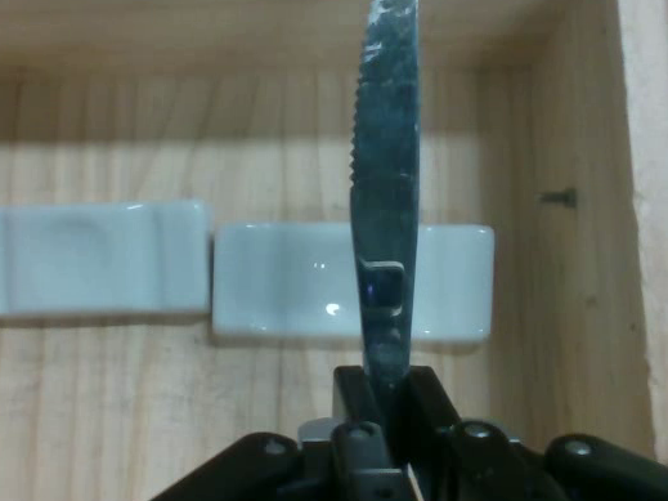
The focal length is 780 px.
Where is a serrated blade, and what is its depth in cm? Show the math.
Pixel: (388, 183)
Edges: (350, 198), (418, 199)
Span in the image = √((418 − 350)² + (199 − 198)²) = 68 px
True span ≈ 1.5 cm
Depth = focal length × true span ÷ span in the image = 780 × 1.5 ÷ 68 = 17.2 cm
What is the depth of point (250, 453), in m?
0.131
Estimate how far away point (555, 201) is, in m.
0.277
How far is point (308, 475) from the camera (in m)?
0.133
